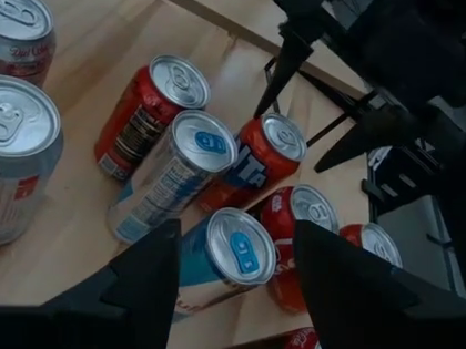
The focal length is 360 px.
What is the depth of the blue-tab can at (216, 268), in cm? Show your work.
Physical size ≈ 4.8 cm
Edge pixels: (198, 224), (229, 297)
Apparent size = √((229 - 198)² + (297 - 224)²) = 79 px
Distance = focal length × physical size / apparent size = 360 × 4.8 / 79 = 21.9 cm
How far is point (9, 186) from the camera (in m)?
0.195
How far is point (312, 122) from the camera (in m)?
0.634
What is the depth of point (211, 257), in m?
0.207
